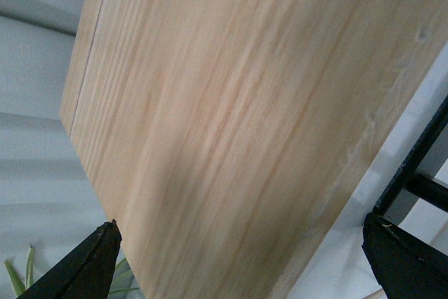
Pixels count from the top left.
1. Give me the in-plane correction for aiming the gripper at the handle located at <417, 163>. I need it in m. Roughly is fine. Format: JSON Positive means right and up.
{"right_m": 0.06, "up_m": 0.02}
